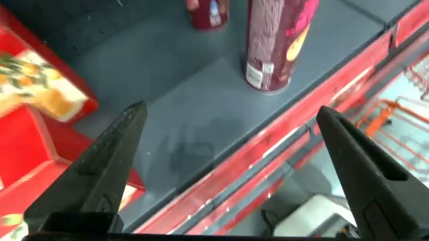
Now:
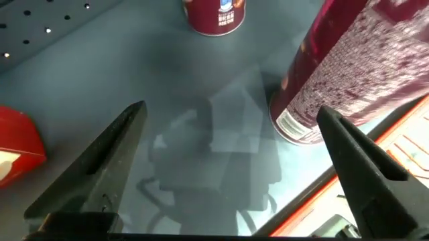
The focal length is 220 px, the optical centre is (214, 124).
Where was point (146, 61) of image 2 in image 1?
[163, 49]
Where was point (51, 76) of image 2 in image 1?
[100, 60]
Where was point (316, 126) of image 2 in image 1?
[263, 67]
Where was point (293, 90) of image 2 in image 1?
[247, 46]
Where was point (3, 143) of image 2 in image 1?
[79, 87]
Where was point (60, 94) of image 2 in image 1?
[106, 70]
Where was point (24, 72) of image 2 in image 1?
[83, 59]
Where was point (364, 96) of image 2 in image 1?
[270, 33]
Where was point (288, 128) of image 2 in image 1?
[252, 78]
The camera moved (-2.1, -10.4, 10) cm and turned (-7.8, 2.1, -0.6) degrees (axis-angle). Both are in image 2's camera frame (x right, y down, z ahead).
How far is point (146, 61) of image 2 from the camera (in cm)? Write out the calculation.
Match in image 1: (163, 49)
Lens distortion: small
Without the rotation = (163, 49) rotated by (7.8, -2.1, 0.6) degrees = (152, 12)
Shift in y = 12 - 61 = -49 px
Pixels from centre = 12 - 124 = -112 px
Depth = (focal length * move down - pixels from centre * move ahead) / shift = (220 * (-10.4) - (-112) * 10) / (-49) = (-2288 - (-1120)) / (-49) = -1168 / (-49) = 23.8 cm
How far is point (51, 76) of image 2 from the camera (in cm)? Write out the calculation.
Match in image 1: (100, 60)
Lens distortion: small
Without the rotation = (100, 60) rotated by (7.8, -2.1, 0.6) degrees = (84, 23)
Shift in y = 23 - 76 = -53 px
Pixels from centre = 23 - 124 = -101 px
Depth = (focal length * move down - pixels from centre * move ahead) / shift = (220 * (-10.4) - (-101) * 10) / (-53) = (-2288 - (-1010)) / (-53) = -1278 / (-53) = 24.1 cm
